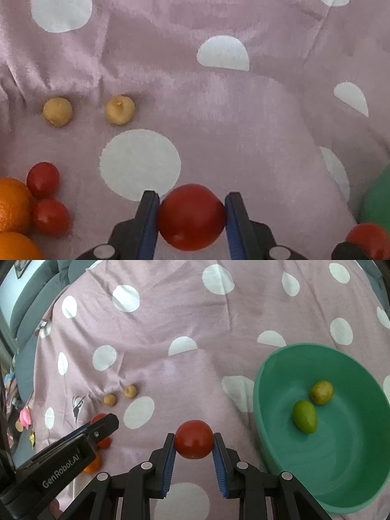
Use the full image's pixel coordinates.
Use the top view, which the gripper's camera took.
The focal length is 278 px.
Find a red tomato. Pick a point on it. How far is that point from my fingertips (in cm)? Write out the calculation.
Where the fingertips would meet: at (194, 203), depth ≈ 13.1 cm
Red tomato: at (191, 223), depth ≈ 10.7 cm
Ahead = object depth - fingertip depth = 10.7 - 13.1 = -2.4 cm
Right of the fingertips ≈ -0.1 cm
Down from the fingertips ≈ 0.2 cm
Straight-line distance = √(ahead² + right² + down²) = √((-2.4)² + (-0.1)² + 0.2²) = 2.4 cm
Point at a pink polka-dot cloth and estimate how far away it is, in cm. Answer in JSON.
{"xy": [195, 16], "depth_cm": 30.0}
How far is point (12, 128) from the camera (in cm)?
20.9
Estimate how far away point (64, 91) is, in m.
0.23
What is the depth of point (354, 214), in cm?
23.8
